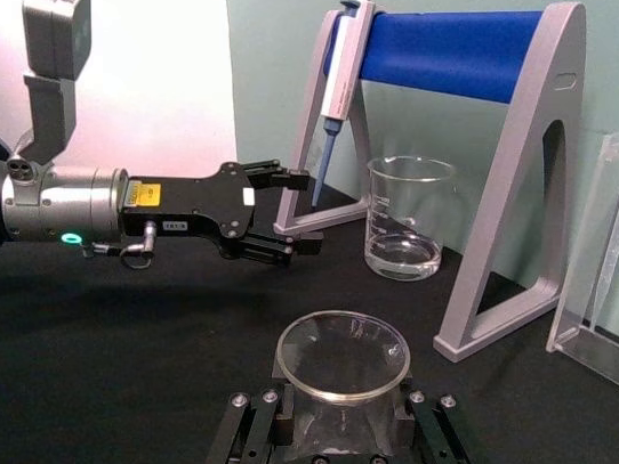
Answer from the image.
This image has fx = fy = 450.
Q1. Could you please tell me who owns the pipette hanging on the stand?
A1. I can't tell from the photo who owns the pipette.

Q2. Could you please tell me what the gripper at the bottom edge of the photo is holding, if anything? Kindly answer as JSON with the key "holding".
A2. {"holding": "a clear, open-topped beaker"}

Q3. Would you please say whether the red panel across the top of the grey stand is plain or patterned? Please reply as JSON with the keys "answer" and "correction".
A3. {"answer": "plain", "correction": "The panel across the top of the stand is blue, not red."}

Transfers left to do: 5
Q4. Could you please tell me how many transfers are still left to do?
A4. 5 transfers

Q5. If you measured from the camera, how much farther would pixel column 104, row 159 be than pixel column 327, row 35? In inches, please.
A5. 19.6 inches behind.

